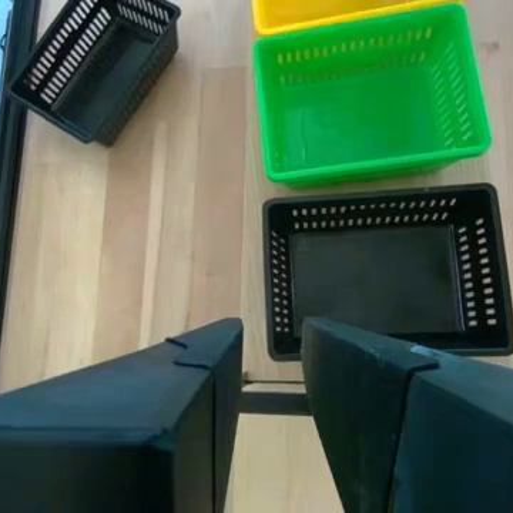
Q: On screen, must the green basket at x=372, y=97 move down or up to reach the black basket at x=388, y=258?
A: down
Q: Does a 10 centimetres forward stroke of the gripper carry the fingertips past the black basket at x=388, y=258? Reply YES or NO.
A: NO
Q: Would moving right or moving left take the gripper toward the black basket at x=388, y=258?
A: right
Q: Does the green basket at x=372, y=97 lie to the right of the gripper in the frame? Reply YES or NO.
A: YES
